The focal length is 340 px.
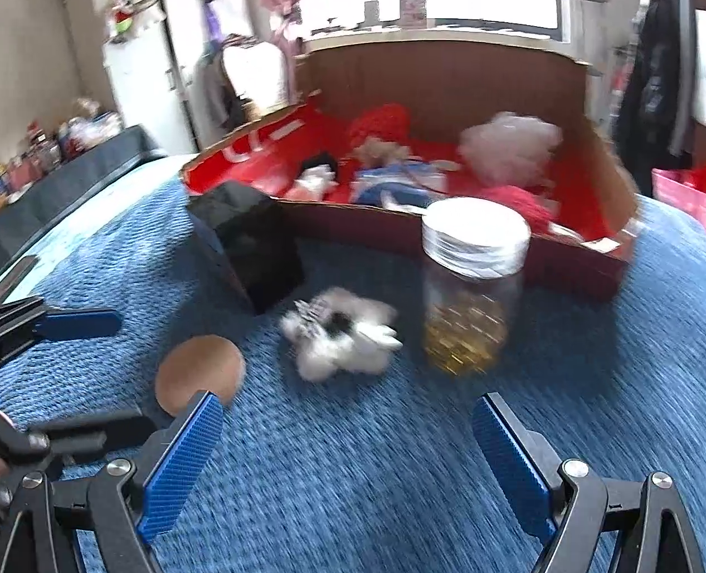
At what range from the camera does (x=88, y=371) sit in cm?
18.6

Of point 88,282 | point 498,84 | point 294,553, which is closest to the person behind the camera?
point 294,553

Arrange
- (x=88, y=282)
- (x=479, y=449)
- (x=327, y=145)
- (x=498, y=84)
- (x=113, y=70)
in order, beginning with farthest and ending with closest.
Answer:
(x=113, y=70) > (x=327, y=145) > (x=498, y=84) > (x=88, y=282) > (x=479, y=449)

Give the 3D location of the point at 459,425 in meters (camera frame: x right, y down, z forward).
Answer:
(0.049, 0.063, 0.143)

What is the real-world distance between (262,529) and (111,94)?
181.8 cm

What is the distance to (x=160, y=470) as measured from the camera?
6.6 centimetres

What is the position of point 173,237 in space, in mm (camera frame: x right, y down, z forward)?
(-175, -50, 303)

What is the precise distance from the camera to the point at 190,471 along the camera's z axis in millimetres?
81

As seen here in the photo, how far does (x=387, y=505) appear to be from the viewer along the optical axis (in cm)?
11.9

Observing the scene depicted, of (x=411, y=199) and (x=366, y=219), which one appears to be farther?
(x=411, y=199)

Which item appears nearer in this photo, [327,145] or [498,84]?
[498,84]

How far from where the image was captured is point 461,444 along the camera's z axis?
136mm

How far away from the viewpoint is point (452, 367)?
16.5cm

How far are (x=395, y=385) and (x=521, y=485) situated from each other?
9.8 cm

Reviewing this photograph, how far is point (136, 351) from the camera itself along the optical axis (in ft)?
0.648

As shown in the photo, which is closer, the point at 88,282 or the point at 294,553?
the point at 294,553

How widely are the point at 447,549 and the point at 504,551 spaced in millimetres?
24

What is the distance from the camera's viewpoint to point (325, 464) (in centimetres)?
13.6

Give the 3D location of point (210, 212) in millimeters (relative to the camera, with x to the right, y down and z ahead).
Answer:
(-84, -45, 190)

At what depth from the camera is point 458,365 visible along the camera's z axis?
6.43 inches

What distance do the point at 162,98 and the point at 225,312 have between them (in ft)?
5.807

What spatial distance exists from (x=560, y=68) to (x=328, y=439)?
42.4cm

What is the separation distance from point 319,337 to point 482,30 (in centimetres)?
187.1
